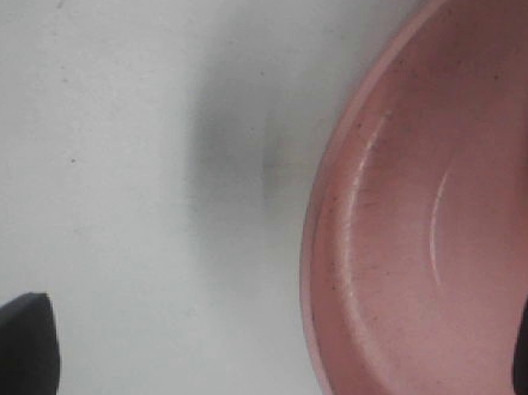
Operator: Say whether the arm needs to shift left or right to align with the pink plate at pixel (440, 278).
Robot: Right.
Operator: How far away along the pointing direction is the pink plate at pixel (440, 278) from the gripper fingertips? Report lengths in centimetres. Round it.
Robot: About 7 centimetres.
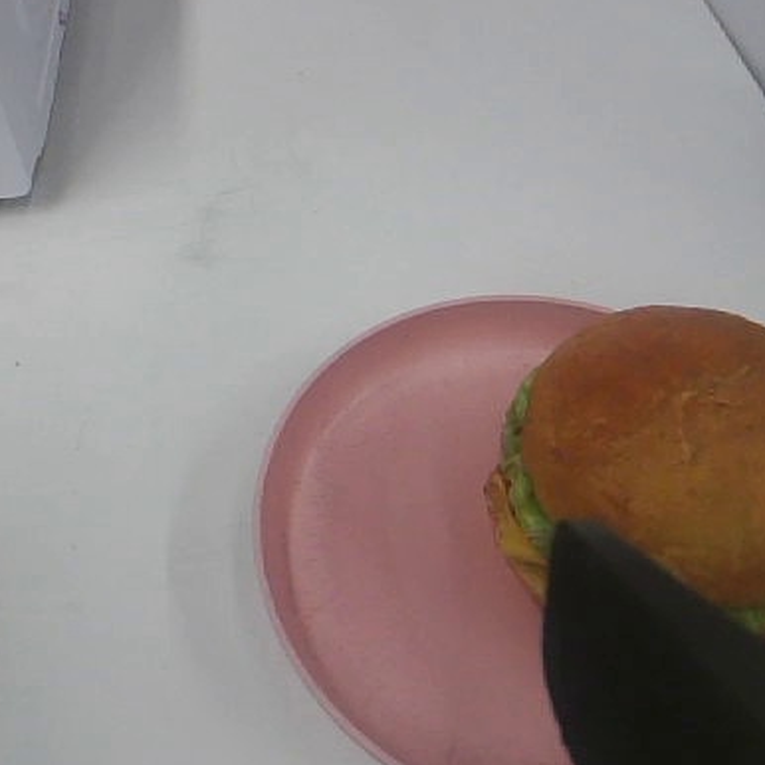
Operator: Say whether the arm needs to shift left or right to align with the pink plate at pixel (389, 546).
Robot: Right.
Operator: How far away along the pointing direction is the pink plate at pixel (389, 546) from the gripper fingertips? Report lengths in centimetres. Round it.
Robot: About 22 centimetres.
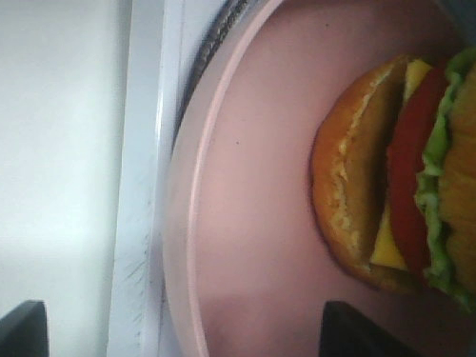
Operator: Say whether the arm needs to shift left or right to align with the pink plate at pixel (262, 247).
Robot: Right.
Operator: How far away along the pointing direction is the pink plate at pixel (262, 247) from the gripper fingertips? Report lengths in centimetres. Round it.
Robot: About 8 centimetres.
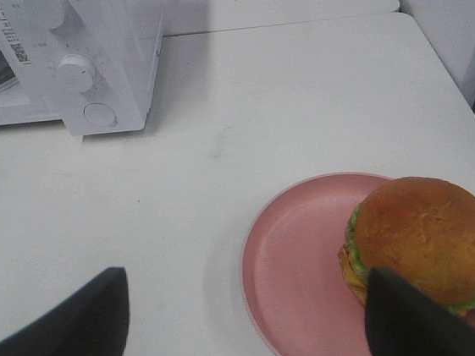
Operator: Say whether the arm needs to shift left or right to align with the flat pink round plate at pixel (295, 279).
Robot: Right.
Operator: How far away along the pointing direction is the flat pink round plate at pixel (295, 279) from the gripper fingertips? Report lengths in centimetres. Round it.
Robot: About 23 centimetres.
